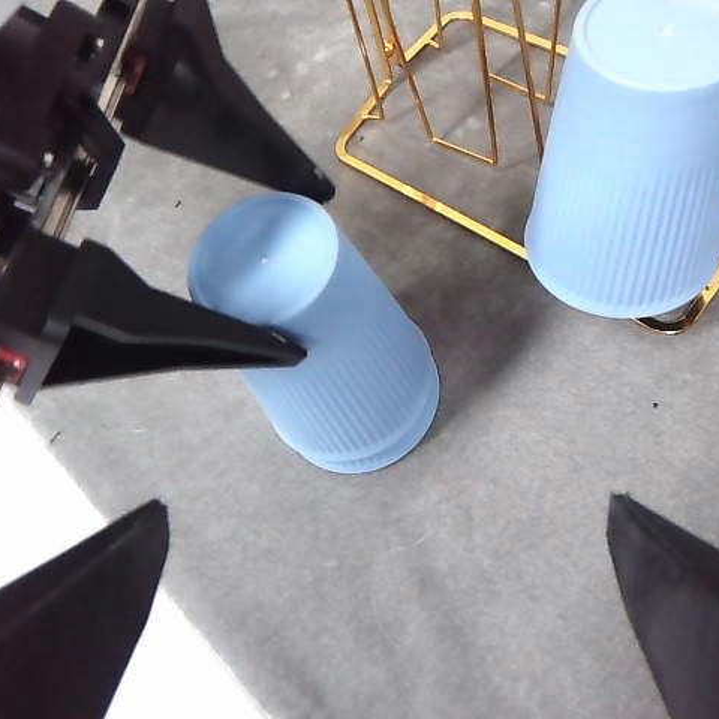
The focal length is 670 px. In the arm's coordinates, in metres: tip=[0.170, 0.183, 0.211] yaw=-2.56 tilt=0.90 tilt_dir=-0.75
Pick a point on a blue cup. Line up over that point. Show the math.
Blue cup: pixel (274, 265)
Spot straight below the gripper: (512, 634)
Gap right in the image ≈ -0.054 m
Gap up in the image ≈ 0.099 m
Image right, in the arm's axes = (cos(yaw), sin(yaw)) = (cos(-2.56), sin(-2.56)) = (-0.836, -0.549)
Image up, in the arm's axes = (-sin(yaw), cos(yaw)) = (0.549, -0.836)
Move = gap right * image right + gap up * image up = -0.054 * (-0.836, -0.549) + 0.099 * (0.549, -0.836) = (0.099, -0.053) m
Target = tip + move = (0.170, 0.183) + (0.099, -0.053) = (0.269, 0.130) m
Length of the move = sqrt(0.099^2 + (-0.053)^2) = 0.112 m
Lined up to begin with (within 0.02 m)? 0.112 >= 0.02, so no
